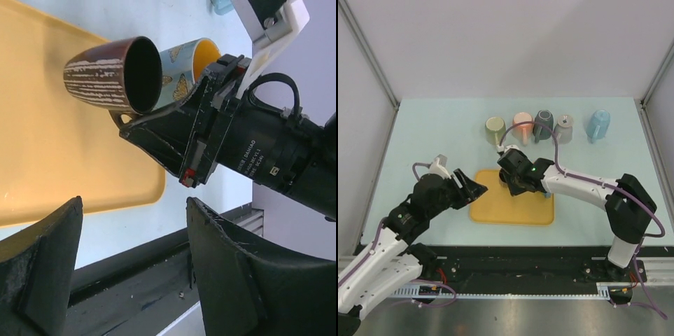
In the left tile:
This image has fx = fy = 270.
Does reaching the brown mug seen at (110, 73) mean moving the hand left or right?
left
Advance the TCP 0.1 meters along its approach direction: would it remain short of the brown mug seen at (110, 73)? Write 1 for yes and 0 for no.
1
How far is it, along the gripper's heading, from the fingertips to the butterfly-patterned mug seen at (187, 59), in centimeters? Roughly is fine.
21
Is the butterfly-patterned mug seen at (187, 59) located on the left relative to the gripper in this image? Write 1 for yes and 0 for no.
0
